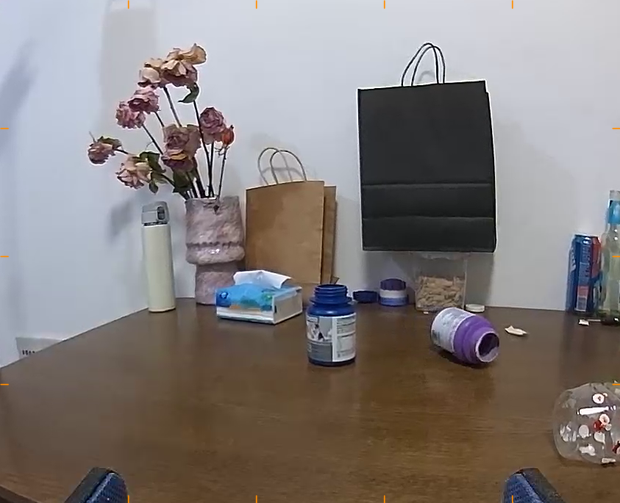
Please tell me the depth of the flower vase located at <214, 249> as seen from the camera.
approximately 95.7 cm
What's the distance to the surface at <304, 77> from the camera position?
approximately 97.4 cm
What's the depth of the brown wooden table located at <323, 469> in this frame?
approximately 31.6 cm
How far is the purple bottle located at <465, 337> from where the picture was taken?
approximately 52.9 cm
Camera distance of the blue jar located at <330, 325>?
approximately 54.6 cm
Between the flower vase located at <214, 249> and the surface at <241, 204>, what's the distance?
approximately 14.2 cm
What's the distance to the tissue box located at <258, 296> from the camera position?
approximately 78.9 cm
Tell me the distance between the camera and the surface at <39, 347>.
approximately 132.4 cm
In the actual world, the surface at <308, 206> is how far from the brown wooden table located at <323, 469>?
approximately 66.6 cm
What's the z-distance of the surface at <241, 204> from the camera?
approximately 104.2 cm
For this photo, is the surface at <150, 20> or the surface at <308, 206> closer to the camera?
the surface at <308, 206>
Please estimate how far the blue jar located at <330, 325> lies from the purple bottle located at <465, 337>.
approximately 16.9 cm
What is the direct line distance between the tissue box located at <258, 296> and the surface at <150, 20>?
approximately 86.6 cm
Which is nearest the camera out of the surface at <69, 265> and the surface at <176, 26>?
the surface at <176, 26>
